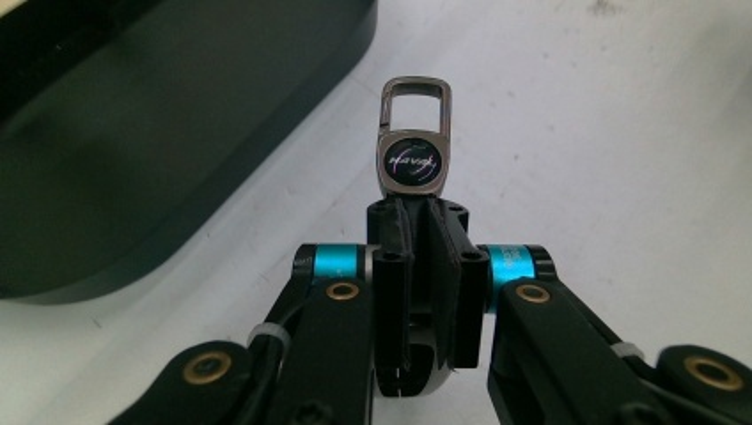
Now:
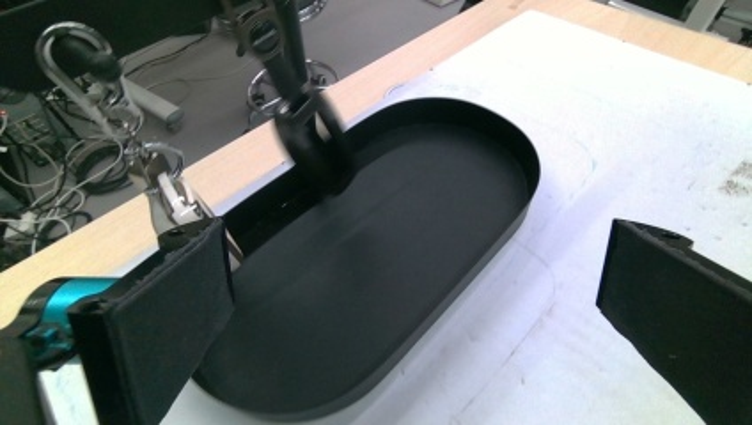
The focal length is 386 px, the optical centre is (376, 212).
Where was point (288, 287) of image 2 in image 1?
[66, 152]
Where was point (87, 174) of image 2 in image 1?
out of view
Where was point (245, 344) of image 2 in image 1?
[9, 223]
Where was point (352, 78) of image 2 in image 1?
out of view
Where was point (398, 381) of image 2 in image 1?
[202, 245]
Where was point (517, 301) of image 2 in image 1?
[346, 147]
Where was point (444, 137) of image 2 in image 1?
out of view
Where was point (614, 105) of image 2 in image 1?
out of view
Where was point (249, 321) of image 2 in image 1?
[14, 196]
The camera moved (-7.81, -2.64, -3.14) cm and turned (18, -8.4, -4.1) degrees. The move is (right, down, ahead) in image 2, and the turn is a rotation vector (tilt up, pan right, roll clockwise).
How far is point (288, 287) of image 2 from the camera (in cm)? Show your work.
In image 1: (66, 152)
Lens distortion: small
Corrected for the turn = (66, 152) rotated by (-18, 8.4, 4.1) degrees = (152, 256)
Parallax in x = 152 - 288 = -136 px
Pixels from centre = 152 - 376 = -224 px
Depth = (focal length * move right - pixels from centre * move ahead) / parallax = (386 * (-7.81) - (-224) * (-3.14)) / (-136) = (-3014.66 - 703.36) / (-136) = -3718.02 / (-136) = 27.3 cm
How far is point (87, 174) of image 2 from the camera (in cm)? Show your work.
In image 1: out of view, so can't triangulate
Estimated depth ~ 123.7 cm
